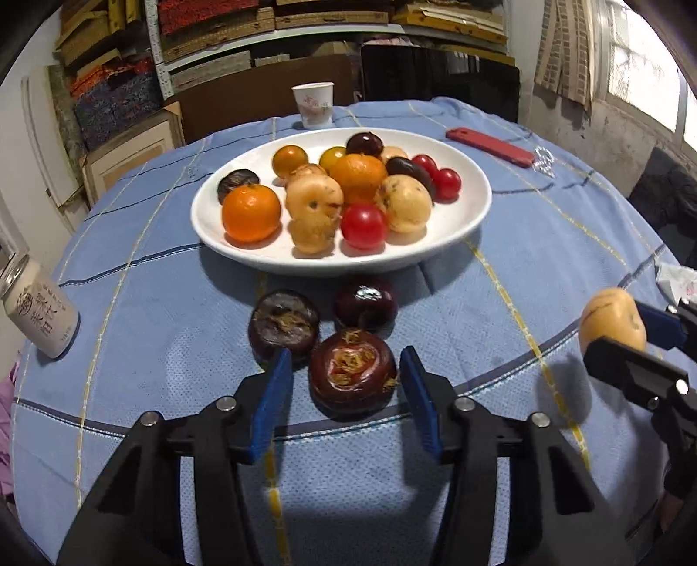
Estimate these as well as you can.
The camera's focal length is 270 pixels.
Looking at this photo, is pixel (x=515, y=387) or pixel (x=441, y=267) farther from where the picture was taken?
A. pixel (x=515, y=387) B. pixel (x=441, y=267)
B
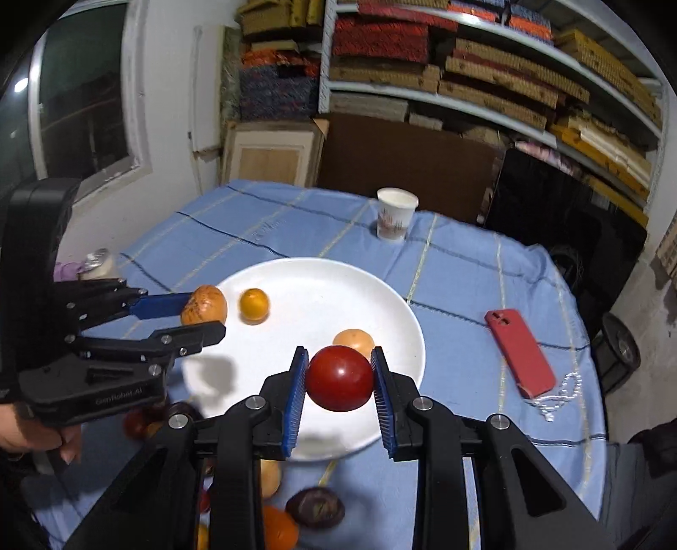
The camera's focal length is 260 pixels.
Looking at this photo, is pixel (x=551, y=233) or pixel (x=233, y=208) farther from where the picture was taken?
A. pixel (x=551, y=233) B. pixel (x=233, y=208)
A
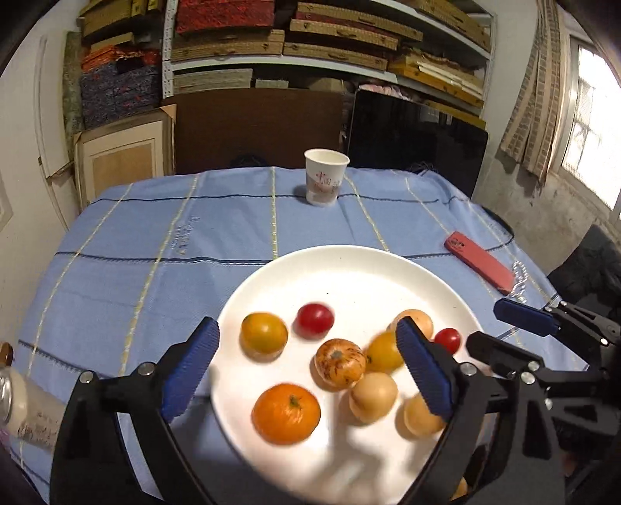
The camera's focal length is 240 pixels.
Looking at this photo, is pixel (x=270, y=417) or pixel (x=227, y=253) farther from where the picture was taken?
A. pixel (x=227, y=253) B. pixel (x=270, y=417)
A
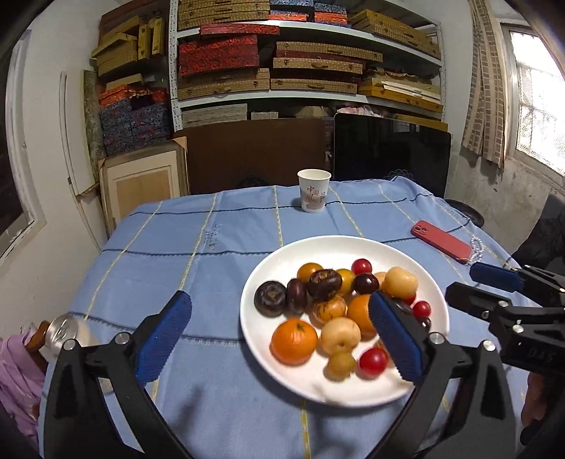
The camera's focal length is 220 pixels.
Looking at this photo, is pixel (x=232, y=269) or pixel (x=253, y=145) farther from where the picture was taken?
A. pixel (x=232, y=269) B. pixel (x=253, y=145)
B
